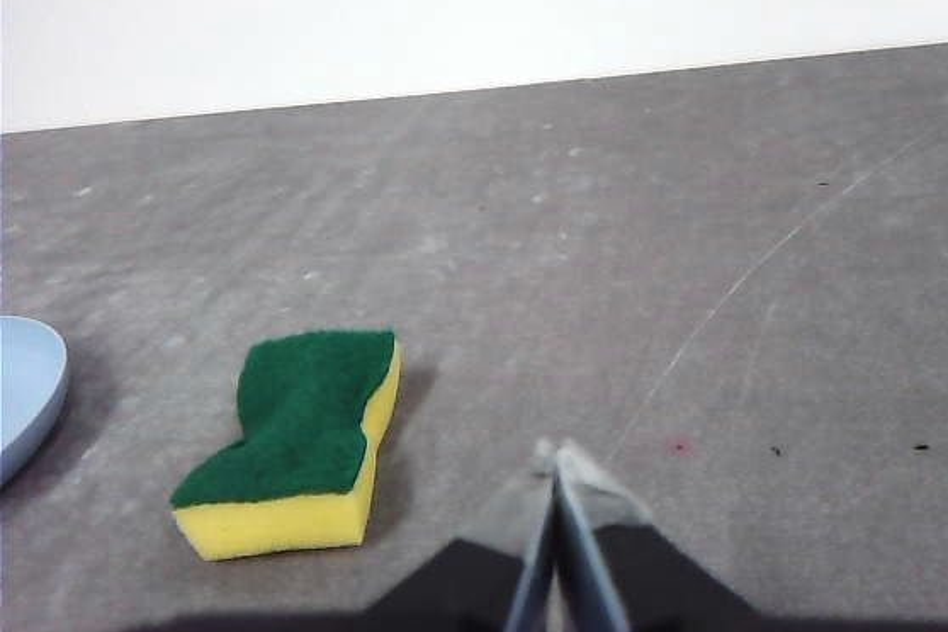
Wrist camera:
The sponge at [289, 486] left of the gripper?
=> yes
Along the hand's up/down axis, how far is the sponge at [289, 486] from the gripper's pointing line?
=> 8.1 centimetres down
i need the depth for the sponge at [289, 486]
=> 27.1 centimetres
